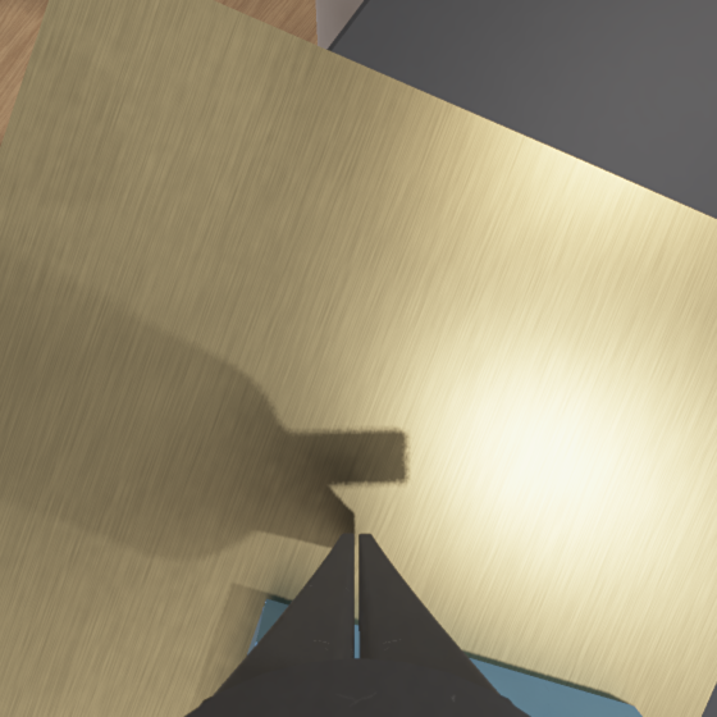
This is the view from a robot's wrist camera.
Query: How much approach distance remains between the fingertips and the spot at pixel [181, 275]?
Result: 0.6 centimetres
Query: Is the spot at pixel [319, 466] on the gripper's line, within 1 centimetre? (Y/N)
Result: N
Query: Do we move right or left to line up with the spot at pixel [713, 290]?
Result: Right
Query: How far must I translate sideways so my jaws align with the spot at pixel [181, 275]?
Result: Left 5.1 centimetres
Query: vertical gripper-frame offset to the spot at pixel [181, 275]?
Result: Up 8.0 centimetres
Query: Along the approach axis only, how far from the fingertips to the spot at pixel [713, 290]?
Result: 1.5 centimetres
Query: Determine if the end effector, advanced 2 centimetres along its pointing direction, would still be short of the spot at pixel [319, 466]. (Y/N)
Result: N
